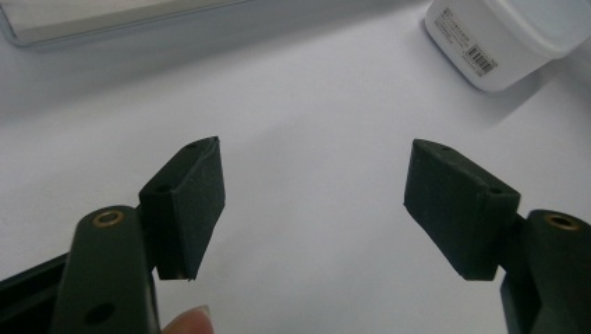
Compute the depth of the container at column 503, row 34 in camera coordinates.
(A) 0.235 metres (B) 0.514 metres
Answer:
(A)
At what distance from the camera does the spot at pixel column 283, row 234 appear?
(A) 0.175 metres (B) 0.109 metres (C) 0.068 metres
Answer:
(A)
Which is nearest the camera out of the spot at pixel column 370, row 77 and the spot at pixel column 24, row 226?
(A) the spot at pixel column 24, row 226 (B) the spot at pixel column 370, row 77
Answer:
(A)
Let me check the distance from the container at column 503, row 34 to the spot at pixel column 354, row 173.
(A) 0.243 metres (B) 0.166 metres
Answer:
(B)
